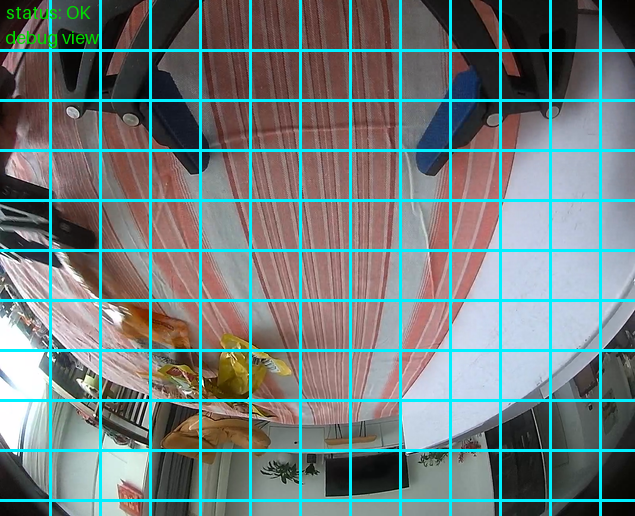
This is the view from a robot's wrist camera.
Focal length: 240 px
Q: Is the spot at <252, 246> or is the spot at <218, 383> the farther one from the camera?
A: The spot at <218, 383>
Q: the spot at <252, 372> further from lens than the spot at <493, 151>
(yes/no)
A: Yes
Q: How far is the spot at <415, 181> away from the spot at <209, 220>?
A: Approx. 4.5 in
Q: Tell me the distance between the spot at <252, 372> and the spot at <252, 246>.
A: Approx. 5.1 in
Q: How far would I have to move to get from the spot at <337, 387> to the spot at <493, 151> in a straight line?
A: Approx. 11.7 in
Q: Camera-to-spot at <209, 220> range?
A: Approx. 5.1 in
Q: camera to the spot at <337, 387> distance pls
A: Approx. 10.6 in
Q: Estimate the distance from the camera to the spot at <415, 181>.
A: Approx. 4.5 in
